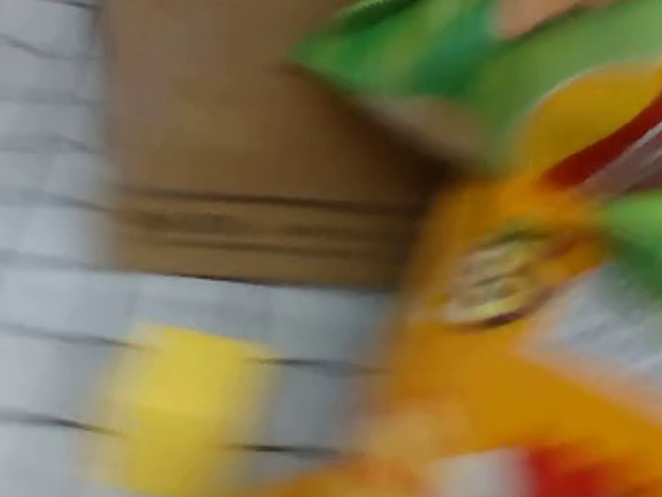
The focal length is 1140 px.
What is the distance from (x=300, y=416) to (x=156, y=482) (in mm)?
58

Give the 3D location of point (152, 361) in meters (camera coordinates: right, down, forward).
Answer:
(-0.052, 0.033, 0.331)

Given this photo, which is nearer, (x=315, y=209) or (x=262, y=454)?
(x=262, y=454)

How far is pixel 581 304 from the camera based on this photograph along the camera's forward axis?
26.6 cm

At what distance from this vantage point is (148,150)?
0.380m

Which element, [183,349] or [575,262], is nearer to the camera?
[575,262]

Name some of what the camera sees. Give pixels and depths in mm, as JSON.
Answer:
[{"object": "green bag", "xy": [661, 48], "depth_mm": 279}]

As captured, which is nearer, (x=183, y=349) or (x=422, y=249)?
(x=183, y=349)

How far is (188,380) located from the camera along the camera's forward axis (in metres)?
0.327

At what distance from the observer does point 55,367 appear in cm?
37.9

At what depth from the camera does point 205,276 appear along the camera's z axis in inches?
16.58

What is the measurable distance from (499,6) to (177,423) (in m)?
0.142

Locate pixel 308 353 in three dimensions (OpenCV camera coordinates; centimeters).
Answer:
(-0.8, 3.7, 39.8)

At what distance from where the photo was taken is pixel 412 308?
0.324 m

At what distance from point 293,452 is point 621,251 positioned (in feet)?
0.414

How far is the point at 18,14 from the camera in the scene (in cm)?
57.4

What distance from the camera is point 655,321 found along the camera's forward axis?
25.5 centimetres

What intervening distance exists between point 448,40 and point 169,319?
152 mm
